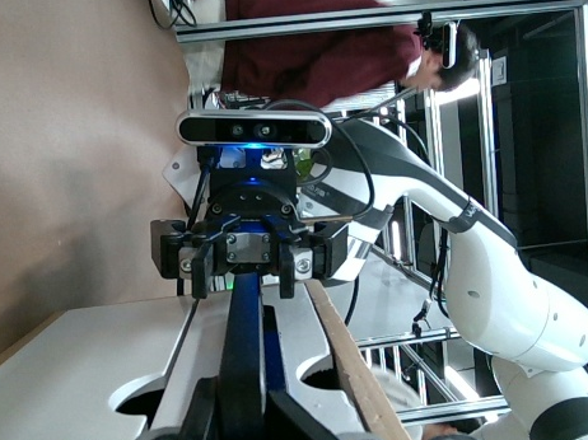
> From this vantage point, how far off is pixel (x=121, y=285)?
Approximately 56.8 centimetres.
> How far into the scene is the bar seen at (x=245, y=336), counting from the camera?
Approximately 17.1 centimetres.
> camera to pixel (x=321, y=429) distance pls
Approximately 12.6 centimetres.
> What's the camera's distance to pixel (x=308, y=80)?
Approximately 152.2 centimetres.
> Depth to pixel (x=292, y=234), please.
Approximately 31.7 centimetres.
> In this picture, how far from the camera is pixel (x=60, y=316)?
Approximately 36.6 centimetres.
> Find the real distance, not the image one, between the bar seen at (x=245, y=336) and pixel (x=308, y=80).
Approximately 143.2 centimetres.
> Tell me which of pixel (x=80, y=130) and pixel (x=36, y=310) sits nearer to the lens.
Pixel (x=36, y=310).
